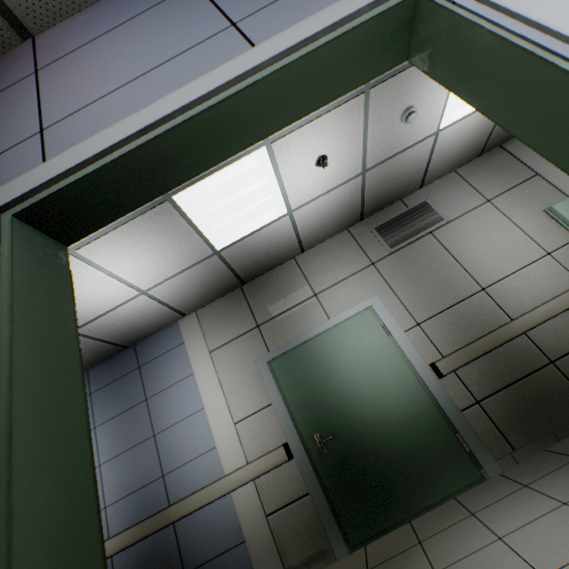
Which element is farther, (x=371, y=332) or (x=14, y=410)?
(x=371, y=332)

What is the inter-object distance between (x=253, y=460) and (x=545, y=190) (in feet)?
16.9

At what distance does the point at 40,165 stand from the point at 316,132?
228 cm

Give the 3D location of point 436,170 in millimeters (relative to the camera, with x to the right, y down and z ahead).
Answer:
(2175, -1630, 4059)

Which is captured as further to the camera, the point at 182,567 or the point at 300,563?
the point at 182,567

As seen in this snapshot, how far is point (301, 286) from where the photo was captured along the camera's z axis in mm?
4094

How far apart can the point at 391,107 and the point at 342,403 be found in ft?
10.6

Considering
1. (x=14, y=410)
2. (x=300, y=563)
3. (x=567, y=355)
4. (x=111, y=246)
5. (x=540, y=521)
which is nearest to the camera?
(x=14, y=410)

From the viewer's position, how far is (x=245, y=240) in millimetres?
3467

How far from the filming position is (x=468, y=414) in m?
3.07

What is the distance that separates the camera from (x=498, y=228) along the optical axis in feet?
12.5

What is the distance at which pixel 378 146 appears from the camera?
315 cm

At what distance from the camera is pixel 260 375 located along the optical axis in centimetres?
370

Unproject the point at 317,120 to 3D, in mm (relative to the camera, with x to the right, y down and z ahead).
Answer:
(299, -1473, 2555)

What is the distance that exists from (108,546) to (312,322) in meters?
3.53

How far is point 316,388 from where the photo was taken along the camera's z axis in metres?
3.50

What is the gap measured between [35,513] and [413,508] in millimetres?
3416

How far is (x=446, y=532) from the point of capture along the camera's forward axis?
7.64 feet

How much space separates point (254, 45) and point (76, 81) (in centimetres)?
76

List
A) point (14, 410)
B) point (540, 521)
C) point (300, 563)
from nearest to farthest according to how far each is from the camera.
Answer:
1. point (14, 410)
2. point (540, 521)
3. point (300, 563)

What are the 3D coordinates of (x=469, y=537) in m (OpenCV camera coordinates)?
(1.38, 1.88, 2.11)

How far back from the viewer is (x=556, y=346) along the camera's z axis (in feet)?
10.3

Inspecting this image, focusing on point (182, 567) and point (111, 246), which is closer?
point (111, 246)
